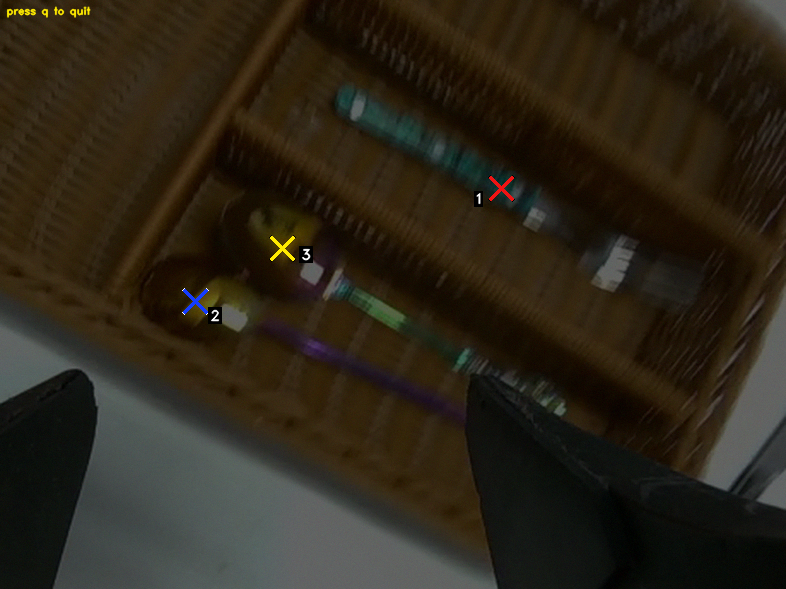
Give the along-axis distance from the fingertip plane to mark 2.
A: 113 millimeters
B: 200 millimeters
A
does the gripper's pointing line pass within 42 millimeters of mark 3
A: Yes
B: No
B
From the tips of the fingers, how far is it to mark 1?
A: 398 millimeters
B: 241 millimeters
B
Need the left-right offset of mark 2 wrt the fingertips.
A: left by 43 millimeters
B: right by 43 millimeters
A
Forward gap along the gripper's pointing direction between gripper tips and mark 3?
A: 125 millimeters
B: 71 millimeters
A
